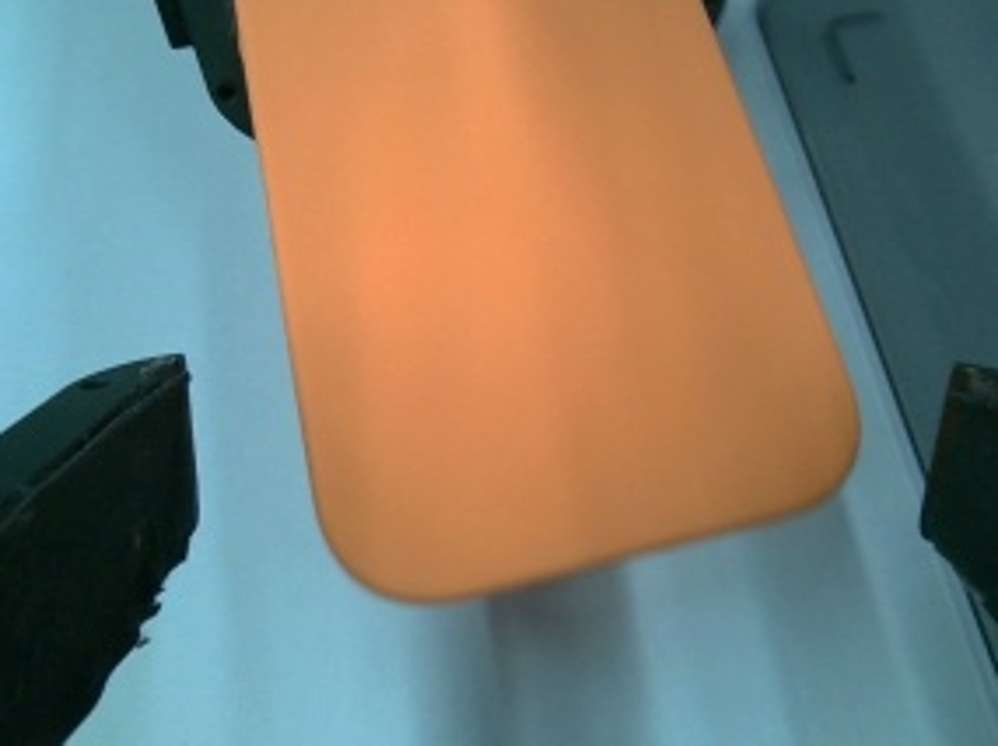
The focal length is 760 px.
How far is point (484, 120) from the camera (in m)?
0.10
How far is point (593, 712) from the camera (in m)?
0.15
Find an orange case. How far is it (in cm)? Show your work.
Pixel: (579, 404)
Opposite edges: (276, 263), (767, 184)
Span in pixels = √((767 − 276)² + (263 − 184)²) = 497 px
Real span ≈ 6.3 cm
Distance from the camera = focal length × real span / span in pixels = 760 × 6.3 / 497 = 9.6 cm
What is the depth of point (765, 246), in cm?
9.6
